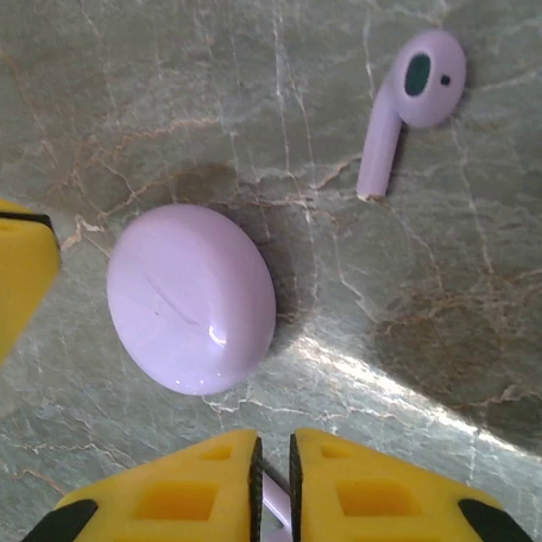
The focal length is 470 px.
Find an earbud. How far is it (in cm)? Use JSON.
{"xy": [421, 88], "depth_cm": 7.5}
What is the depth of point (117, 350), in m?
0.16
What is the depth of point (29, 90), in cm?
15.5
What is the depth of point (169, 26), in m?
0.12
